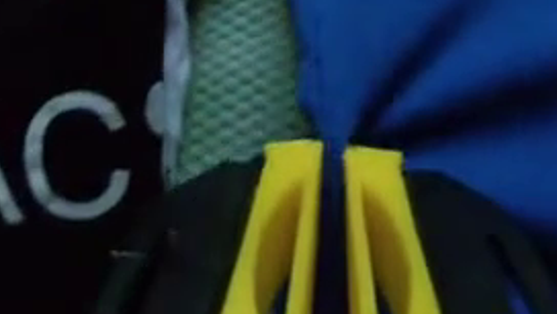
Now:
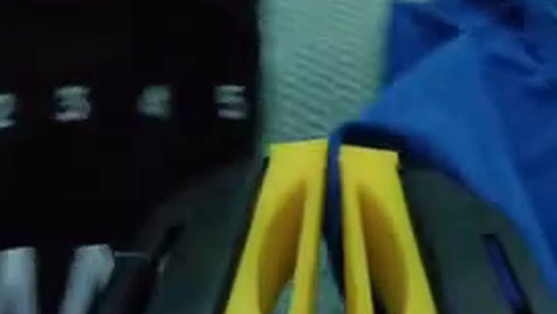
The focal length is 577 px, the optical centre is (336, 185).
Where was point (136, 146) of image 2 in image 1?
[30, 3]
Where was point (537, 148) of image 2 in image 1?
out of view
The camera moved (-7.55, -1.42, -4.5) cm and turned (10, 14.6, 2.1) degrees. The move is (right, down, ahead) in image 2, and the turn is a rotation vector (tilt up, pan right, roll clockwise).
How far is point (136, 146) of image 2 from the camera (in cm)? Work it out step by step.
Same point in image 1: (30, 3)
Lens distortion: too large to triangulate
Depth by eye: about 19.3 cm
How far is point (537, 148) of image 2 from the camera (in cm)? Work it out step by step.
Same point in image 1: out of view, so can't triangulate
Depth by eye: about 30.0 cm
